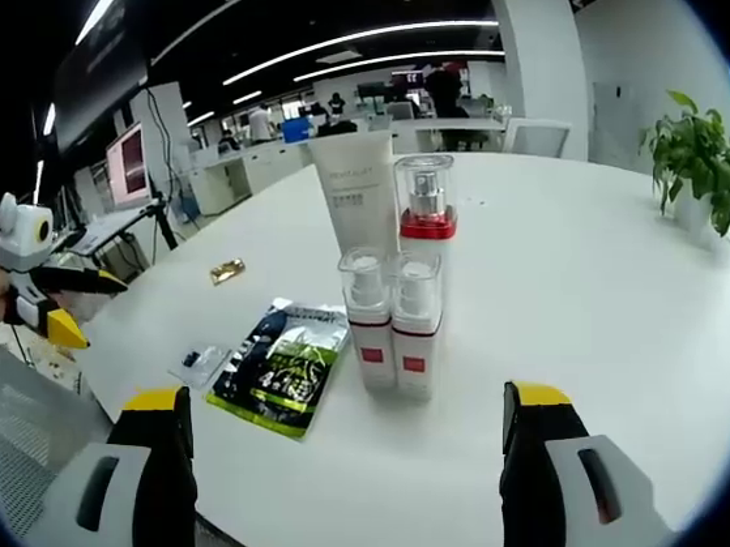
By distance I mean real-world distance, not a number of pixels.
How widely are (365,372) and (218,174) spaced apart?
3.928 m

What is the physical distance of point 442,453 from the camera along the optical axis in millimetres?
163

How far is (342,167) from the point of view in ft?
0.603

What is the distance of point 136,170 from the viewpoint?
54.1 cm

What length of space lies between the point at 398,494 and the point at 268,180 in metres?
3.031

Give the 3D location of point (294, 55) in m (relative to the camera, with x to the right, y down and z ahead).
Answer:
(-1.228, -4.035, 3.812)

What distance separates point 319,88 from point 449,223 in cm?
598.3

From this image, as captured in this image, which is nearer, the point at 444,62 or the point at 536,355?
the point at 536,355

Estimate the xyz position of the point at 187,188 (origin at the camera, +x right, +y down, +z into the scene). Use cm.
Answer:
(-250.9, -120.7, 321.1)

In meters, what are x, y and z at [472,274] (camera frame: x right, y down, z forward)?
(0.135, 0.002, 0.331)

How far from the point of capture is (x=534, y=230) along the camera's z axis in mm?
398

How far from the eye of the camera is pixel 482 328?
0.256m

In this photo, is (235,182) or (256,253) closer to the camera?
(256,253)

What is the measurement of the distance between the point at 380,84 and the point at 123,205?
5.158m

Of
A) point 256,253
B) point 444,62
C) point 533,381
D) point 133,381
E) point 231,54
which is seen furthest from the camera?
point 444,62

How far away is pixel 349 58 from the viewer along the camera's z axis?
13.736 feet

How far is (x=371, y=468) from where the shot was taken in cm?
16.2

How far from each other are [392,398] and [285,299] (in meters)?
0.198

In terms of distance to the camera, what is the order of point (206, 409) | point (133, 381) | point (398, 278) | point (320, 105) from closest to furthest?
point (398, 278) < point (206, 409) < point (133, 381) < point (320, 105)

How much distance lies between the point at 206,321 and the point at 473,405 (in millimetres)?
335

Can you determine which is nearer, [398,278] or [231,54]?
[398,278]

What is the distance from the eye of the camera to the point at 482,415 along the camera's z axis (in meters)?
0.181

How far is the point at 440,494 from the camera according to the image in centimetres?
13.6
